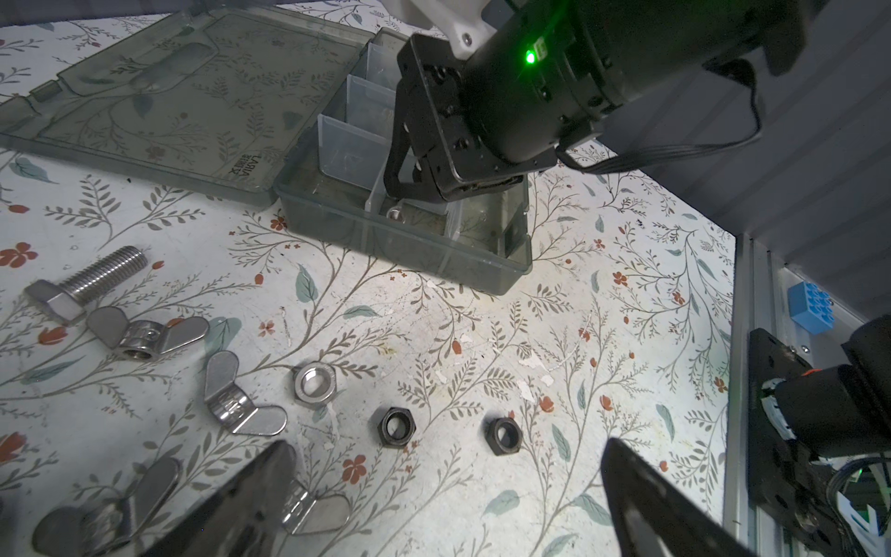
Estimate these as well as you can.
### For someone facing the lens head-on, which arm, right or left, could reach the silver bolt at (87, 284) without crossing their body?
Right.

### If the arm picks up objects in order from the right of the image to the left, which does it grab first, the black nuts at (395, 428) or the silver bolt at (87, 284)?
The black nuts.

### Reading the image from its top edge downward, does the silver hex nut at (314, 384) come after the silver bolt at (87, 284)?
Yes.

